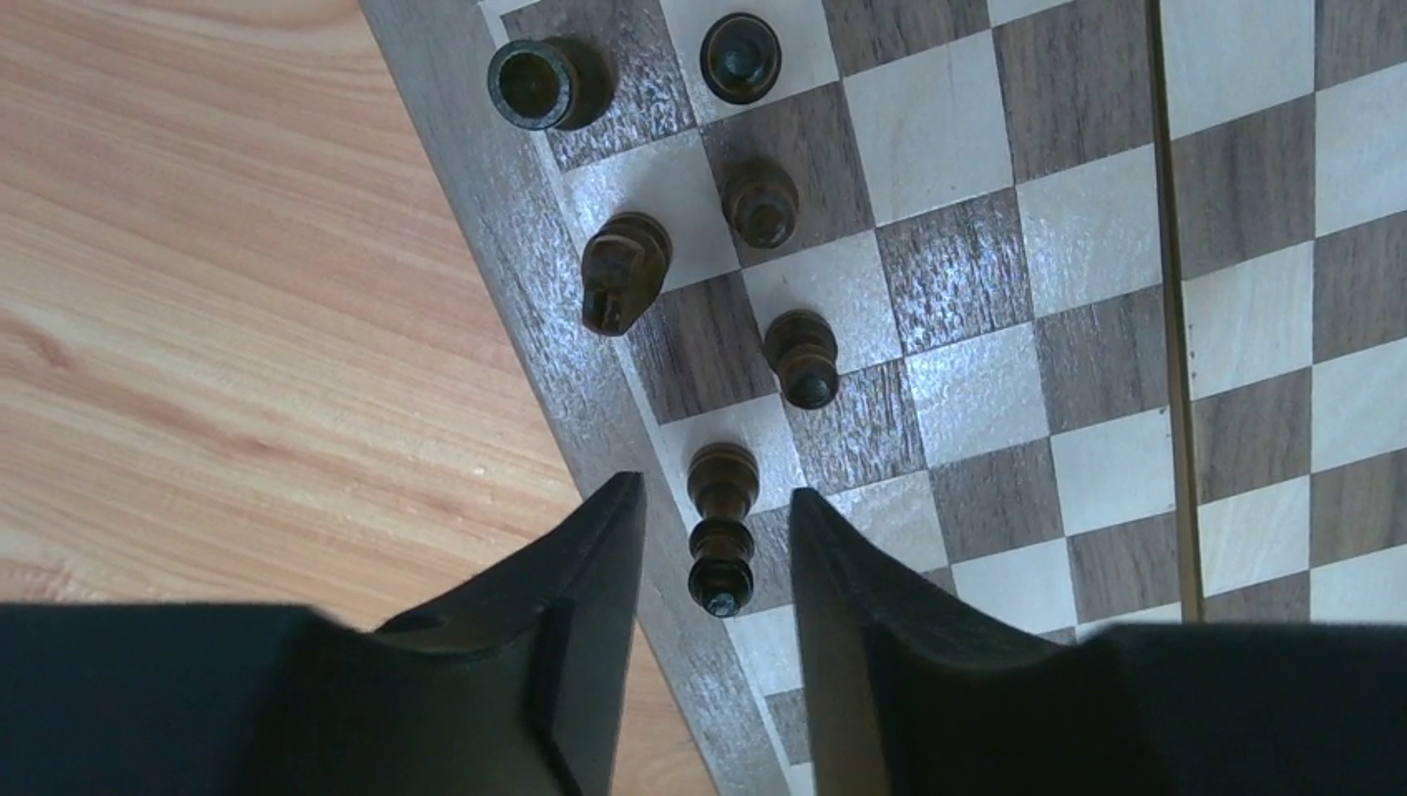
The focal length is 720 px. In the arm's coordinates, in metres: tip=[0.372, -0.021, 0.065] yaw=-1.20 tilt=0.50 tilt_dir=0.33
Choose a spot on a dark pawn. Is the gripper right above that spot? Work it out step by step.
Dark pawn: pixel (798, 344)
Where the gripper would land: (712, 446)
Error right in the picture ≈ 0.018 m
Error up in the picture ≈ 0.029 m
Picture right, in the arm's axes = (cos(yaw), sin(yaw)) = (cos(-1.20), sin(-1.20)) = (0.362, -0.932)
Picture up, in the arm's axes = (-sin(yaw), cos(yaw)) = (0.932, 0.362)
Move = error right · picture right + error up · picture up = 0.018 · (0.362, -0.932) + 0.029 · (0.932, 0.362) = (0.034, -0.006) m
New position = tip + move = (0.372, -0.021) + (0.034, -0.006) = (0.406, -0.027) m
Length of the move = √(0.034² + (-0.006)²) = 0.035 m
Lined up (within 0.02 m)? 0.035 ≥ 0.02, so no
